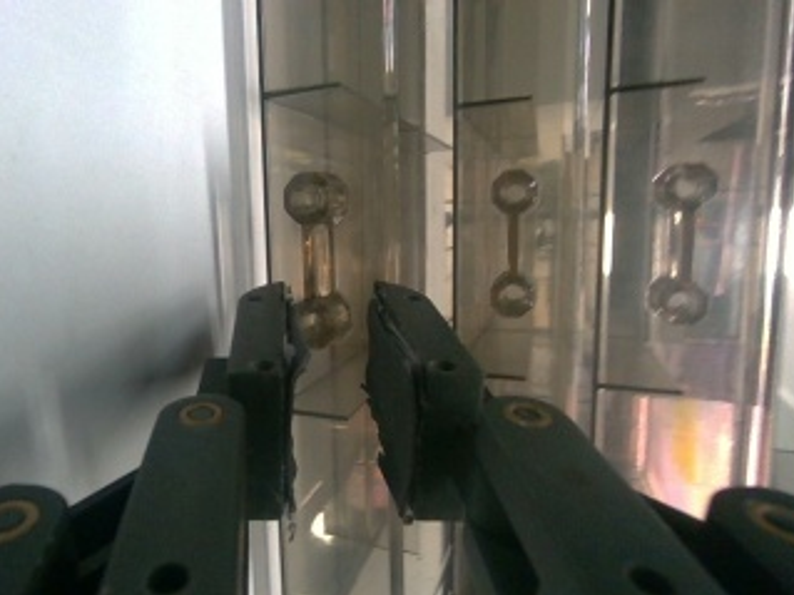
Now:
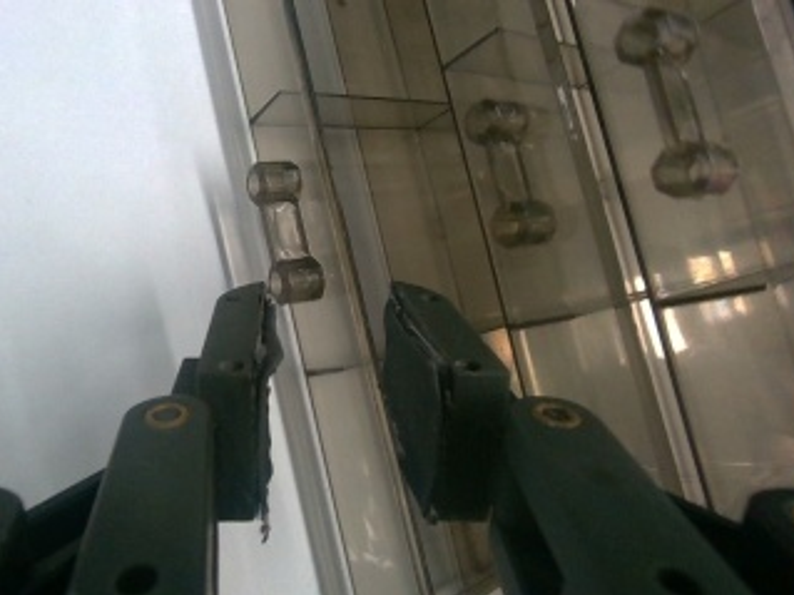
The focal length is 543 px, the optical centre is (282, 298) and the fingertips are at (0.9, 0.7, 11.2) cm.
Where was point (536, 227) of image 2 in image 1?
[517, 303]
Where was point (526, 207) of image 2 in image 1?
[517, 284]
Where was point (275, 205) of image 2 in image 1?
[315, 227]
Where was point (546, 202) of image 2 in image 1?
[534, 277]
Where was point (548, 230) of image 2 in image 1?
[529, 304]
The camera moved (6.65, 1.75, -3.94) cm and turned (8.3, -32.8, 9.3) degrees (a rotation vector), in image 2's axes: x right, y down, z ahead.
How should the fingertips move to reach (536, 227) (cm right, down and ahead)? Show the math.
Same point in image 1: (517, 303)
Lens distortion: small
With the camera's turn undone = (517, 303) rotated by (-8.3, 32.8, -9.3) degrees = (1102, 313)
Shift in x = 1102 − 536 = 566 px
Pixels from centre = 1102 − 282 = 820 px
Depth = (focal length × move right − pixels from centre × move ahead) / shift = (543 × 6.65 − 820 × (-3.94)) / 566 = (3610.95 − (-3230.8)) / 566 = 6841.75 / 566 = 12.1 cm
Right of the camera = (x − centre x) × depth / focal length = (536 − 282) × 12.1 / 543 = 5.7 cm
Down from the camera = (y − centre y) × depth / focal length = (227 − 298) × 12.1 / 543 = -1.6 cm
From the fingertips = (right, down, depth) − fingertips = (5.7, -1.6, 12.1) − (0.9, 0.7, 11.2) = (4.8, -2.3, 0.9) cm
Is that point where the fingertips would close? no
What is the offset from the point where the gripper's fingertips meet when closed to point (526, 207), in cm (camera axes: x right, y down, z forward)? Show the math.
Same point in image 1: (517, 284)
Lens distortion: small
With the camera's turn undone = (517, 284) rotated by (-8.3, 32.8, -9.3) degrees = (1090, 282)
Shift in x = 1090 − 526 = 564 px
Pixels from centre = 1090 − 282 = 808 px
Depth = (focal length × move right − pixels from centre × move ahead) / shift = (543 × 6.65 − 808 × (-3.94)) / 564 = (3610.95 − (-3183.52)) / 564 = 6794.47 / 564 = 12.0 cm
Right of the camera = (x − centre x) × depth / focal length = (526 − 282) × 12.0 / 543 = 5.4 cm
Down from the camera = (y − centre y) × depth / focal length = (207 − 298) × 12.0 / 543 = -2.0 cm
From the fingertips = (right, down, depth) − fingertips = (5.4, -2.0, 12.0) − (0.9, 0.7, 11.2) = (4.5, -2.7, 0.8) cm
Is that point where the fingertips would close? no
